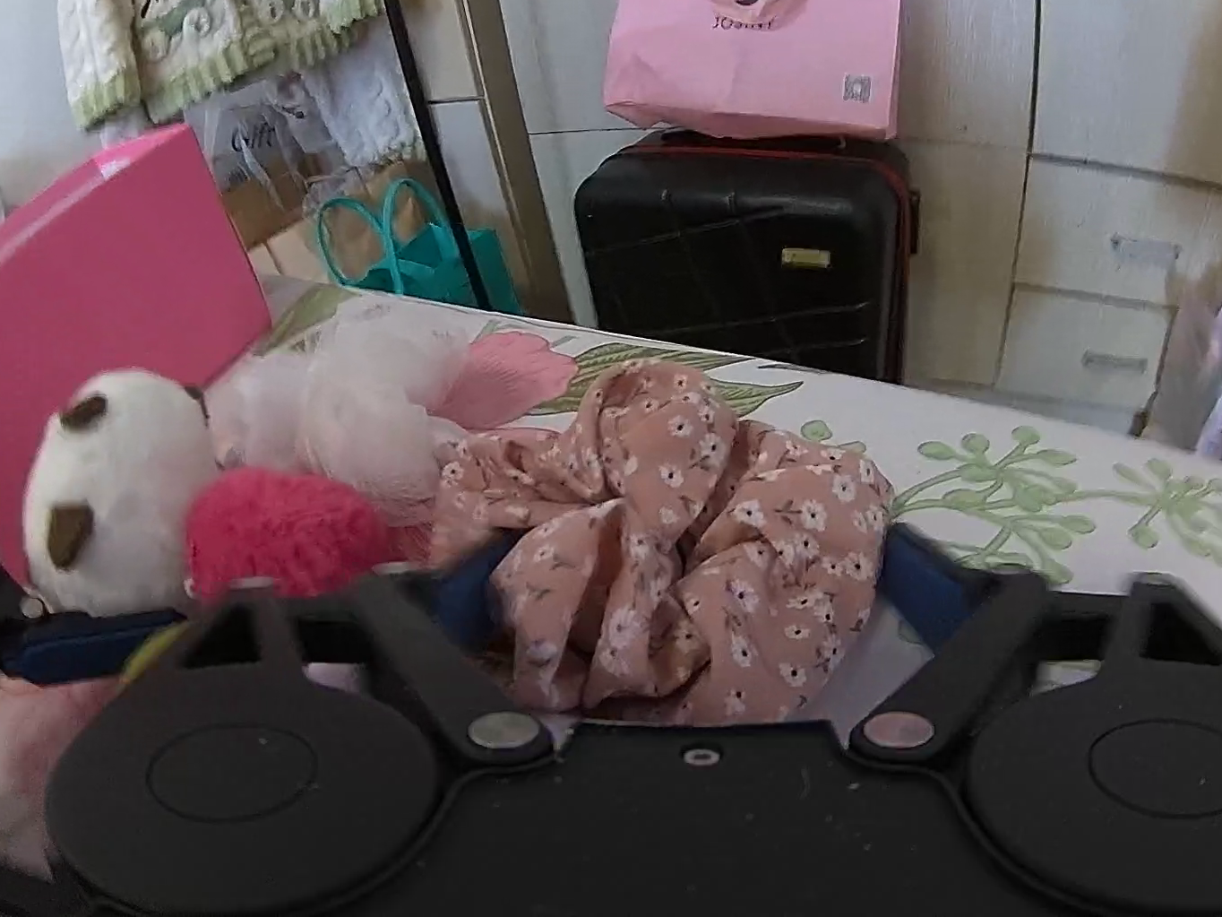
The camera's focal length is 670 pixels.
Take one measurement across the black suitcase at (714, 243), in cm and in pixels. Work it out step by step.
True span ≈ 36.1 cm
Edge pixels: (578, 229), (907, 263)
Apparent span = sqrt((907 - 578)^2 + (263 - 229)^2) = 331 px
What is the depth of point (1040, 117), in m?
0.66
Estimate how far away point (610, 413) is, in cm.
15.0
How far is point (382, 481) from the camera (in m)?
0.16
